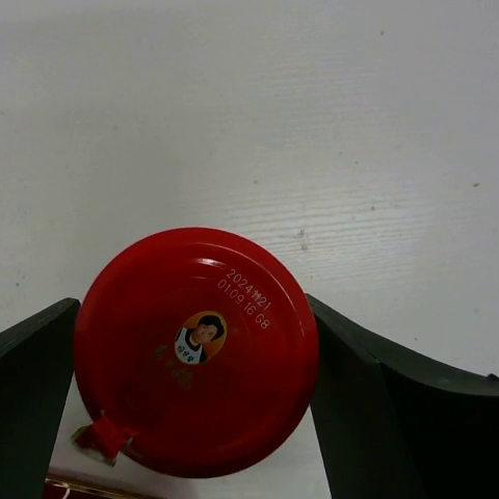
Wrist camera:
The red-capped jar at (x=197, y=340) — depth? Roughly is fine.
0.11 meters.
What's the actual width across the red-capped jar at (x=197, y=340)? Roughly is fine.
0.06 meters.
